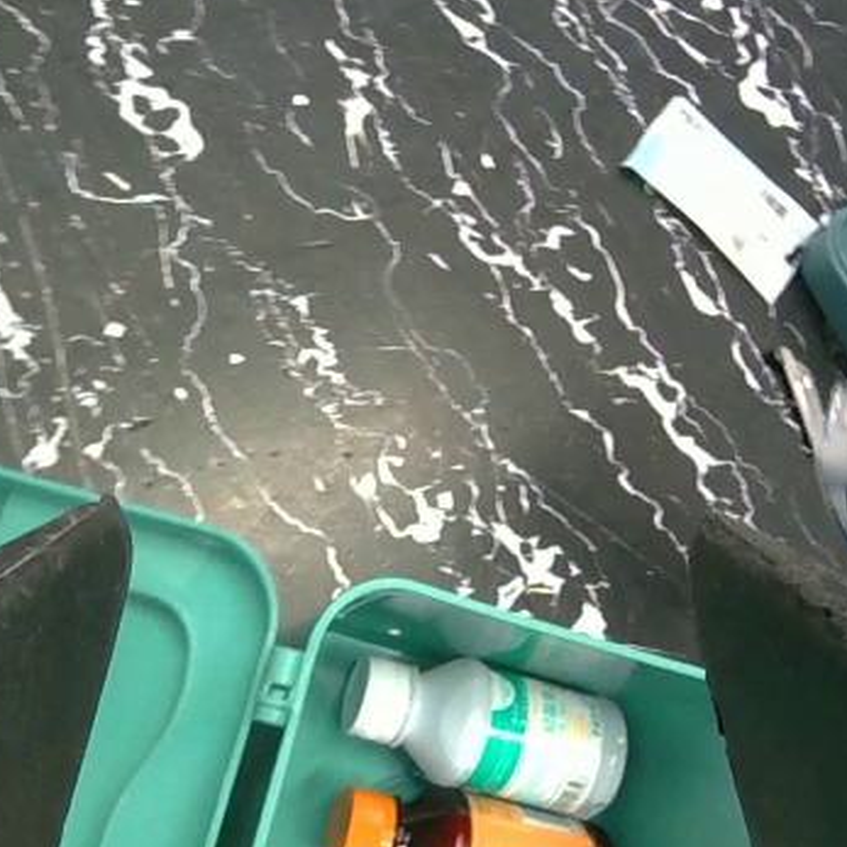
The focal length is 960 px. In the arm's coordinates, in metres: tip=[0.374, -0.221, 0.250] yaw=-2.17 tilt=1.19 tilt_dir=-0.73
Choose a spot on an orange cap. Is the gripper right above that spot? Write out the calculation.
Orange cap: pixel (364, 823)
Going straight down, the gripper lands at: (278, 605)
Error right in the image ≈ 0.048 m
Error up in the image ≈ -0.063 m
Image right, in the arm's axes = (cos(yaw), sin(yaw)) = (cos(-2.17), sin(-2.17)) = (-0.564, -0.826)
Image up, in the arm's axes = (-sin(yaw), cos(yaw)) = (0.826, -0.564)
Move = error right · image right + error up · image up = 0.048 · (-0.564, -0.826) + (-0.063) · (0.826, -0.564) = (-0.079, -0.004) m
Goal = tip + move = (0.374, -0.221) + (-0.079, -0.004) = (0.295, -0.225) m
Distance to move = √((-0.079)² + (-0.004)²) = 0.079 m
Lined up (within 0.02 m)? 0.079 ≥ 0.02, so no
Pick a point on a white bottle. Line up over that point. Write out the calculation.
White bottle: pixel (489, 731)
Going straight down, the gripper lands at: (278, 605)
Error right in the image ≈ 0.089 m
Error up in the image ≈ -0.033 m
Image right, in the arm's axes = (cos(yaw), sin(yaw)) = (cos(-2.17), sin(-2.17)) = (-0.564, -0.826)
Image up, in the arm's axes = (-sin(yaw), cos(yaw)) = (0.826, -0.564)
Move = error right · image right + error up · image up = 0.089 · (-0.564, -0.826) + (-0.033) · (0.826, -0.564) = (-0.077, -0.055) m
Goal = tip + move = (0.374, -0.221) + (-0.077, -0.055) = (0.297, -0.276) m
Distance to move = √((-0.077)² + (-0.055)²) = 0.095 m
Lined up to begin with (within 0.02 m)? 0.095 ≥ 0.02, so no
